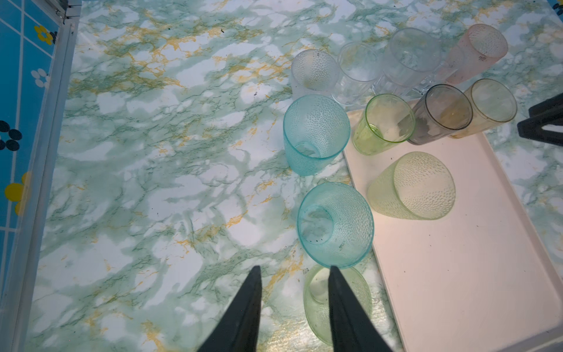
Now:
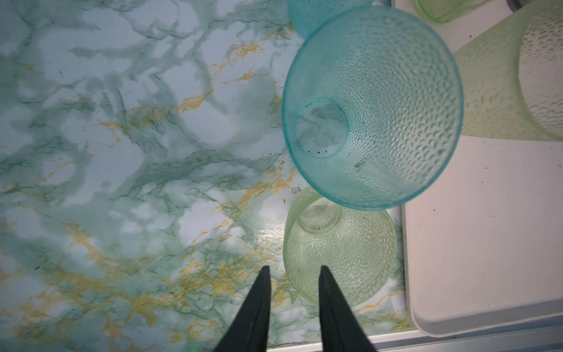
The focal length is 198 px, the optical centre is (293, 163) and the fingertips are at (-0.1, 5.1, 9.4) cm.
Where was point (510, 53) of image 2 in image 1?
[391, 185]
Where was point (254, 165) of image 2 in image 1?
[275, 256]
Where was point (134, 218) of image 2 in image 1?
[193, 310]
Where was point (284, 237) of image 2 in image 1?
[303, 308]
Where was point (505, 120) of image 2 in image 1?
[402, 212]
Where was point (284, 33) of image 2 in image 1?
[287, 172]
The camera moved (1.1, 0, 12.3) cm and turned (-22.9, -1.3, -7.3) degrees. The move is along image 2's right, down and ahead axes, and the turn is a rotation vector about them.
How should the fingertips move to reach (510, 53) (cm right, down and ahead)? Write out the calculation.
Same point in image 1: (391, 185)
Lens distortion: small
Without the rotation = (391, 185) rotated by (22.9, 1.3, 7.3) degrees = (401, 118)
Parallax in x = 401 - 510 = -109 px
Pixels from centre = 401 - 293 = 108 px
Depth = (focal length × move right - pixels from centre × move ahead) / parallax = (198 × 1.1 - 108 × 12.3) / (-109) = (217.8 - 1328.4) / (-109) = -1110.6 / (-109) = 10.2 cm
Right of the camera ≈ 11.3 cm
Down from the camera ≈ -5.3 cm
Offset = (right, down, depth) - fingertips = (11.3, -5.3, 10.2) - (-0.1, 5.1, 9.4) = (11.4, -10.4, 0.8) cm
If I closed now, would that point be between the fingertips? no
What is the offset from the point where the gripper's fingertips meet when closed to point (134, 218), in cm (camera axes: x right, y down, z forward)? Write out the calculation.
Same point in image 1: (193, 310)
Lens distortion: small
Without the rotation = (193, 310) rotated by (22.9, 1.3, 7.3) degrees = (204, 200)
Parallax in x = 204 - 134 = 70 px
Pixels from centre = 204 - 293 = -89 px
Depth = (focal length × move right - pixels from centre × move ahead) / parallax = (198 × 1.1 - (-89) × 12.3) / 70 = (217.8 - (-1094.7)) / 70 = 1312.5 / 70 = 18.8 cm
Right of the camera ≈ -15.2 cm
Down from the camera ≈ 4.9 cm
Offset = (right, down, depth) - fingertips = (-15.2, 4.9, 18.8) - (-0.1, 5.1, 9.4) = (-15.1, -0.2, 9.4) cm
If I closed now, would that point be between the fingertips? no
